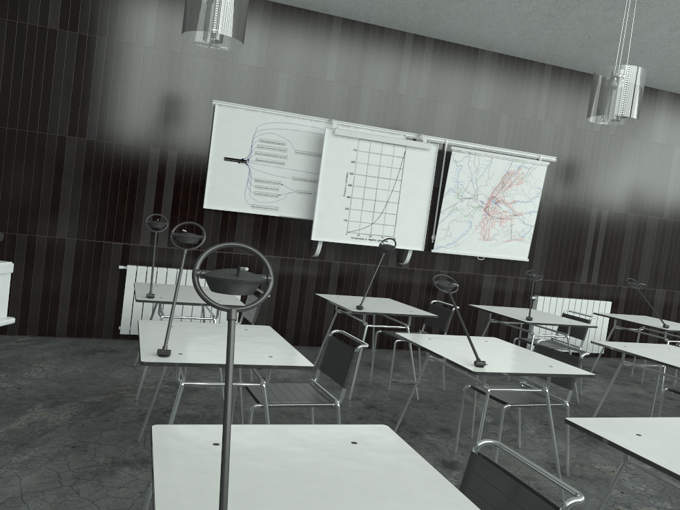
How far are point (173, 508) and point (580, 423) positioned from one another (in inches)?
58.6

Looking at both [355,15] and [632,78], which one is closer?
[632,78]

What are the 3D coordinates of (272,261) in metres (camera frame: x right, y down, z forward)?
(-0.66, 0.06, 5.94)

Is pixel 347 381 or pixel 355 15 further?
pixel 355 15

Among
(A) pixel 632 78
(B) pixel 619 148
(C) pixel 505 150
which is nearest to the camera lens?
(A) pixel 632 78

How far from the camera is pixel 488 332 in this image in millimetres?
6823

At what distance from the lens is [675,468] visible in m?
1.79

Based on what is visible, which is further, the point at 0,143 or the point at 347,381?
the point at 0,143

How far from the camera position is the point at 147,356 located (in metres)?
2.43

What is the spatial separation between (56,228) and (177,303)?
6.75 feet

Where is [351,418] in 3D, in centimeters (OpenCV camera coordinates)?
(7, 108, 403)

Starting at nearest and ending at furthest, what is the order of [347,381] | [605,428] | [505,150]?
[605,428]
[347,381]
[505,150]

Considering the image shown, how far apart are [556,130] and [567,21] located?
4.09ft

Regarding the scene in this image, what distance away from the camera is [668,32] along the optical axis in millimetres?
6178

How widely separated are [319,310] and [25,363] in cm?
269

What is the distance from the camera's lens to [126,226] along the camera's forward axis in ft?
18.0

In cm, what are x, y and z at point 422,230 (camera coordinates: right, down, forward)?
(84, -25, 618)

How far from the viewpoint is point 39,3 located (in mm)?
5158

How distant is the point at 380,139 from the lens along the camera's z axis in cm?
593

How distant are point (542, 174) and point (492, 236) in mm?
876

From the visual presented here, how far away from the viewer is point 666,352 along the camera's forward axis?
13.0 ft

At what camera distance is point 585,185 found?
7.05 metres

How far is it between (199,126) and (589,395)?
4244 millimetres
